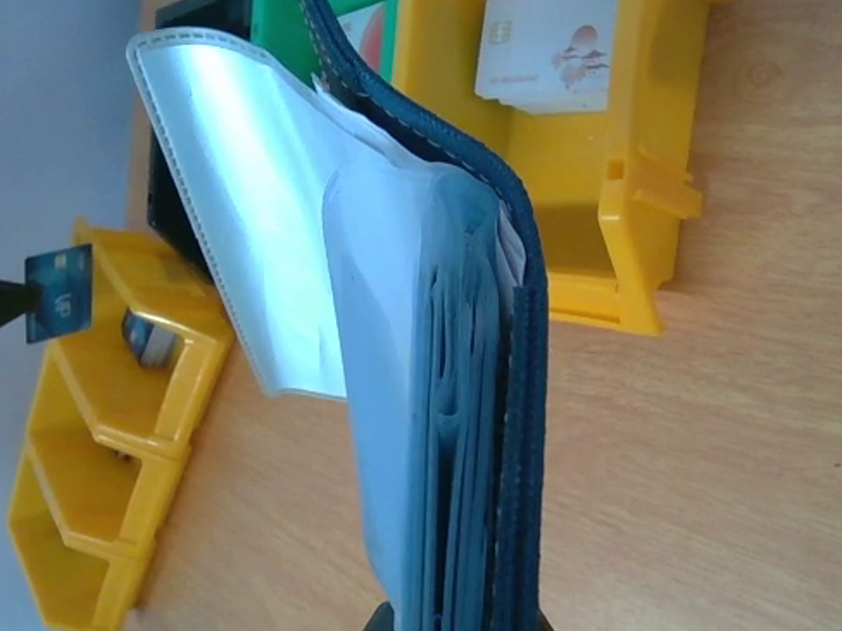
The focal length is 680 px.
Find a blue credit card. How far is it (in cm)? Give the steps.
Pixel: (61, 274)
Opposite edges: (58, 251), (60, 335)
Size in pixels = sqrt((60 - 58)^2 + (335 - 251)^2) = 84 px
Actual size: about 6.7 cm
Depth = focal length * actual size / size in pixels = 680 * 6.7 / 84 = 54.2 cm
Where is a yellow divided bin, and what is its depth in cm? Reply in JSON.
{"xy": [604, 174], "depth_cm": 23.7}
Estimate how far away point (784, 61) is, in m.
0.267
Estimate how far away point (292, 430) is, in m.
0.494
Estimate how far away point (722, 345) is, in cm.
28.8
